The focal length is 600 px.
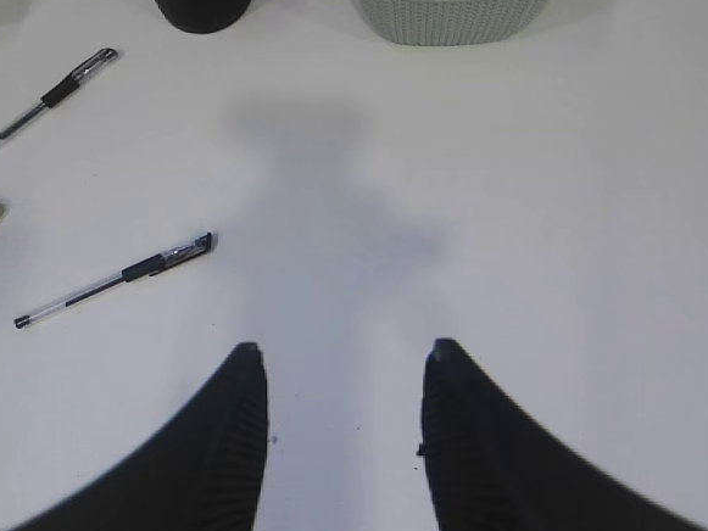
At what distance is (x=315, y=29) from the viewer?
1.529 ft

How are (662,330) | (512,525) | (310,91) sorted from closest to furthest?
(512,525) → (662,330) → (310,91)

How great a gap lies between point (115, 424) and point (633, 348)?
34.9 cm

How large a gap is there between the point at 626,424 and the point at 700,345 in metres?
0.07

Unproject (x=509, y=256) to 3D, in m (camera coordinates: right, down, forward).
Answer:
(0.108, -0.007, 0.417)

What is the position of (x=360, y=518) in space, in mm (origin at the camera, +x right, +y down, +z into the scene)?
(4, 160, 393)

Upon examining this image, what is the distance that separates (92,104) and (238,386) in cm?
44.1

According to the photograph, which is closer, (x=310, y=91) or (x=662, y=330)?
(x=662, y=330)

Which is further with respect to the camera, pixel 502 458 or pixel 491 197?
pixel 491 197

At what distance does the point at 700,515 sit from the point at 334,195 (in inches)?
12.15

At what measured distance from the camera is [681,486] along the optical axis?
0.38 metres

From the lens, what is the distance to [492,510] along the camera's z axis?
0.244 ft

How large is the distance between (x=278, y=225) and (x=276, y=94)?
106 millimetres

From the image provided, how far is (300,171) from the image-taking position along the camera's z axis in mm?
443

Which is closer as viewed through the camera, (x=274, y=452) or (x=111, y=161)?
(x=274, y=452)

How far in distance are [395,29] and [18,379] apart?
0.37 meters

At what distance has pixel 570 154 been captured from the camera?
1.408 feet

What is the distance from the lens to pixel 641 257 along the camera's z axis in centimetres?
41.0

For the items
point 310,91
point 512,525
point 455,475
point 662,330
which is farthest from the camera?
point 310,91

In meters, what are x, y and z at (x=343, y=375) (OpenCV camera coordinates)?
(-0.007, 0.075, 0.410)

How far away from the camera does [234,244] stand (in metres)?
0.43

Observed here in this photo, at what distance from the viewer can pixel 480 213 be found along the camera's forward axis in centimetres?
42.5

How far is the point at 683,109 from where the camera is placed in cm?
42.9
